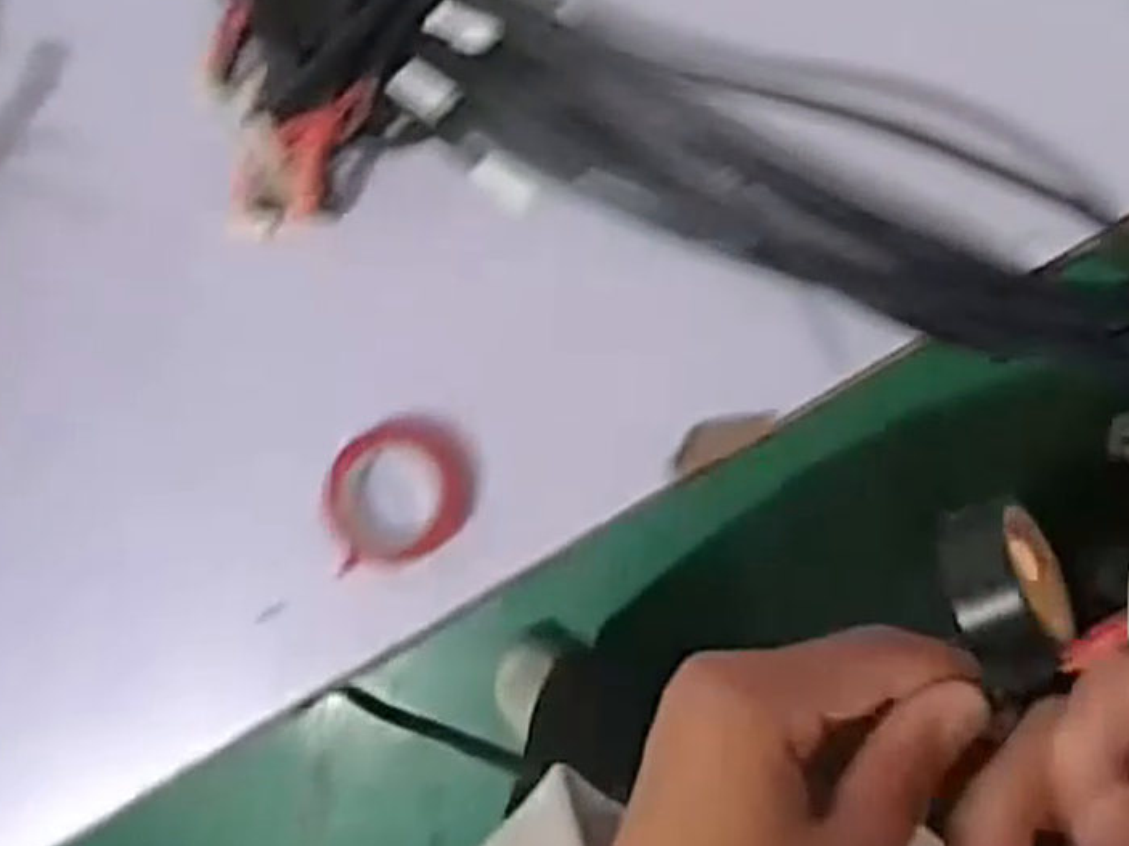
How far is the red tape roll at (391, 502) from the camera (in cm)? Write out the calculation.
Opposite edges: (320, 493), (480, 493)
Real size ≈ 6.8 cm
Size in the image = 480 - 320 = 160 px
Focal length ≈ 1290 px
Distance from the camera = focal length × real size / size in the image = 1290 × 6.8 / 160 = 54.8 cm
